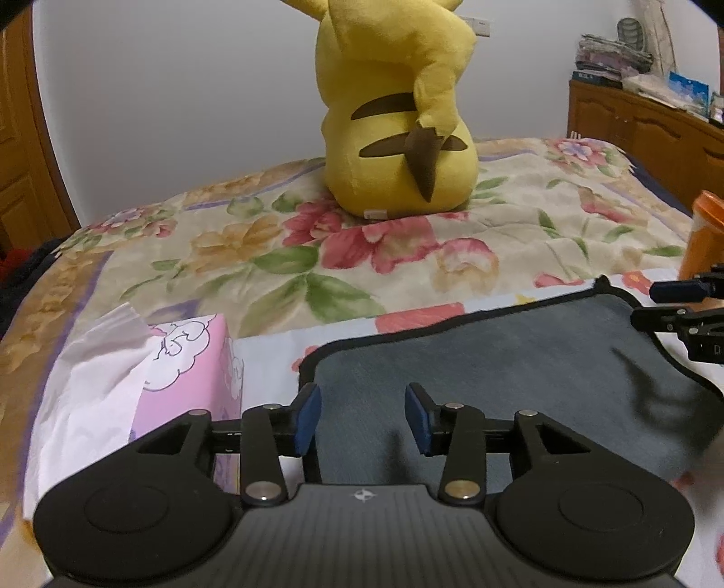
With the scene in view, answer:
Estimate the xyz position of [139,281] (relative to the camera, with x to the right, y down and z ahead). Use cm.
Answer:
(-31.4, -4.5, 39.0)

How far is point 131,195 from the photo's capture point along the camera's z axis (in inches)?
47.31

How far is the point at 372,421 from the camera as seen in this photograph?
192 mm

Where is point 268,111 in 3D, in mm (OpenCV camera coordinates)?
(-395, -820, 1151)

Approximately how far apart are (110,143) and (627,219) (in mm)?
1781

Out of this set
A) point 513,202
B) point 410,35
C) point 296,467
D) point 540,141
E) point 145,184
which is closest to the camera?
point 296,467

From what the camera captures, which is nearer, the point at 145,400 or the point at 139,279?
the point at 145,400

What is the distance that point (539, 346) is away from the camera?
22.8cm

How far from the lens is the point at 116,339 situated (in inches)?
6.41

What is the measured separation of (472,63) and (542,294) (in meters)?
1.43

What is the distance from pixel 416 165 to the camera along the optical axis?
0.38m

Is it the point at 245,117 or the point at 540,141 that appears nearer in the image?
the point at 540,141

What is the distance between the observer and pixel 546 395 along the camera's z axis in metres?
0.19

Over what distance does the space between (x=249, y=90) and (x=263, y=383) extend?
1318 mm

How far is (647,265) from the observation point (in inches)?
13.30

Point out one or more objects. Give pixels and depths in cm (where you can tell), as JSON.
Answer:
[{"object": "wooden dresser", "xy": [656, 131]}, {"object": "dark grey towel", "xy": [497, 362], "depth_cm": 22.2}, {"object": "pink tissue box", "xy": [180, 362], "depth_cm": 17.2}, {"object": "big yellow plush toy", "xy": [398, 131], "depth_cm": 38.1}]

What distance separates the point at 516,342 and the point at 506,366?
0.03 m

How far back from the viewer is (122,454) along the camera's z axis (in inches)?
2.39
